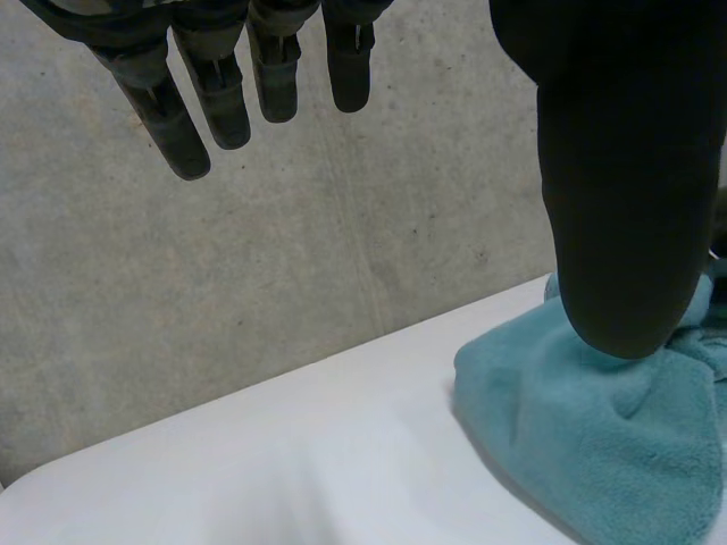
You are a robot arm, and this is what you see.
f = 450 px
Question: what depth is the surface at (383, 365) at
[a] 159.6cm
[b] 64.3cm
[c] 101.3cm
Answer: b

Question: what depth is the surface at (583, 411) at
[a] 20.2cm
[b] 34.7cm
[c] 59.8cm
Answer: b

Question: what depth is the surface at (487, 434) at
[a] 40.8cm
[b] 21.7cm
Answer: a

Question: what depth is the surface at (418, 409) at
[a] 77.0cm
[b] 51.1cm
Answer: b

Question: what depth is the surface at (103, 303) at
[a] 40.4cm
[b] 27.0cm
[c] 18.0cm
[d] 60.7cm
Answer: d

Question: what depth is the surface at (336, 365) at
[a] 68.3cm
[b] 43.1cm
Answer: a

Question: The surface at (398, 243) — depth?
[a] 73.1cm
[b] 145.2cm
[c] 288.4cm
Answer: a

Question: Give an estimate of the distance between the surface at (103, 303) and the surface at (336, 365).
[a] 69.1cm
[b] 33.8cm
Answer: b

